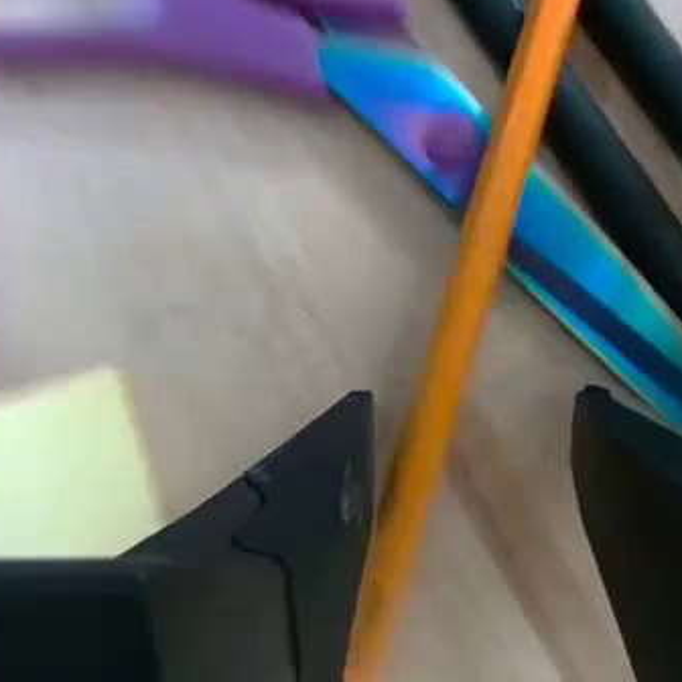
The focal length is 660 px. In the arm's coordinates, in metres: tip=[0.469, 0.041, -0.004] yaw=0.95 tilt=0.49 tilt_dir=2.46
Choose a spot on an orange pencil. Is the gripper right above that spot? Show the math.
Orange pencil: at (478, 277)
Going straight down, the gripper lands at: (482, 427)
Gap right in the picture ~ -0.001 m
Gap up in the picture ~ 0.026 m
Picture right, in the arm's axes = (cos(yaw), sin(yaw)) = (cos(0.95), sin(0.95)) = (0.582, 0.813)
Picture up, in the arm's axes = (-sin(yaw), cos(yaw)) = (-0.813, 0.582)
Move = gap right * picture right + gap up * picture up = -0.001 * (0.582, 0.813) + 0.026 * (-0.813, 0.582) = (-0.022, 0.014) m
New position = tip + move = (0.469, 0.041) + (-0.022, 0.014) = (0.447, 0.055) m
Distance to move = sqrt((-0.022)**2 + 0.014**2) = 0.026 m
Lined up (within 0.02 m)? 0.026 >= 0.02, so no
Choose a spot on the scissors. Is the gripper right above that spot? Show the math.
Scissors: at (285, 41)
Going straight down, the gripper lands at: (482, 427)
Gap right in the picture ~ -0.036 m
Gap up in the picture ~ 0.070 m
Picture right, in the arm's axes = (cos(yaw), sin(yaw)) = (cos(0.95), sin(0.95)) = (0.582, 0.813)
Picture up, in the arm's axes = (-sin(yaw), cos(yaw)) = (-0.813, 0.582)
Move = gap right * picture right + gap up * picture up = -0.036 * (0.582, 0.813) + 0.070 * (-0.813, 0.582) = (-0.078, 0.011) m
New position = tip + move = (0.469, 0.041) + (-0.078, 0.011) = (0.391, 0.052) m
Distance to move = sqrt((-0.078)**2 + 0.011**2) = 0.079 m
Lined up (within 0.02 m)? 0.079 >= 0.02, so no
